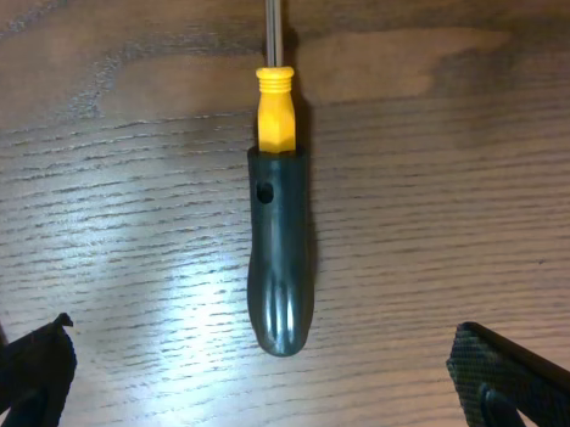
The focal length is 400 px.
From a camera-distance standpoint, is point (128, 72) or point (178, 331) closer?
point (128, 72)

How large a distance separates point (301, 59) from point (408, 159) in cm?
4.8

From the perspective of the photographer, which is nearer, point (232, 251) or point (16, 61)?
point (16, 61)

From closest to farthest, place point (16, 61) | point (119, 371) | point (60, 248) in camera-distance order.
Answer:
1. point (16, 61)
2. point (60, 248)
3. point (119, 371)

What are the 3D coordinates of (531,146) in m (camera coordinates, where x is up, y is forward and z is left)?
(0.022, 0.133, -0.080)

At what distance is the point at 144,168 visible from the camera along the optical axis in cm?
13.0

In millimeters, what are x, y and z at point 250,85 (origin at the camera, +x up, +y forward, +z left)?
(39, 120, 11)

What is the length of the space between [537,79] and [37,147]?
0.160 meters

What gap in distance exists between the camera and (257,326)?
0.139 m

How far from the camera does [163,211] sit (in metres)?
0.137

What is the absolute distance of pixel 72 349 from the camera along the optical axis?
0.095 metres

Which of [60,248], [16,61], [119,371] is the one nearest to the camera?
[16,61]

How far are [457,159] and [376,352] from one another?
0.282ft

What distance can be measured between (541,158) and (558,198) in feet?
0.058

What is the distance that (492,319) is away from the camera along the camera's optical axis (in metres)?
0.164

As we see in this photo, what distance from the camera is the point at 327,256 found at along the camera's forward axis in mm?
148

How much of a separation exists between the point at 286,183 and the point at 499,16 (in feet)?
0.254

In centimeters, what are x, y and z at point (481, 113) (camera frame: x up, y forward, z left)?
(3.2, 12.8, -6.2)

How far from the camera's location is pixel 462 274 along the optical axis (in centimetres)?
15.4

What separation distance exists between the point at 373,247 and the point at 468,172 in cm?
4.1

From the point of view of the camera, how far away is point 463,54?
0.393 feet

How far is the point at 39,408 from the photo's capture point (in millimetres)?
82

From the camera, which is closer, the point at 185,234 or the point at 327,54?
the point at 327,54
